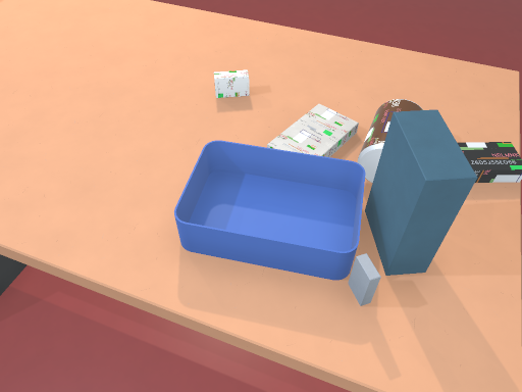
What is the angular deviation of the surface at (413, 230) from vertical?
0 degrees.
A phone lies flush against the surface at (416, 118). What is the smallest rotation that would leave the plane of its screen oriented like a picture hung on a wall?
90 degrees.
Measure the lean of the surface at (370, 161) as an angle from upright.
0 degrees.
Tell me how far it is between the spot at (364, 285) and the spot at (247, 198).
19.8 centimeters.
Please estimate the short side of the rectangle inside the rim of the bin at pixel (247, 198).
13.8 centimeters.
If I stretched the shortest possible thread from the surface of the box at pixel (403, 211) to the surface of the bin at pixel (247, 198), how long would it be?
1.0 centimeters.
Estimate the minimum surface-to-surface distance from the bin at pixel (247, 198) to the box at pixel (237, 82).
16.9 centimeters.
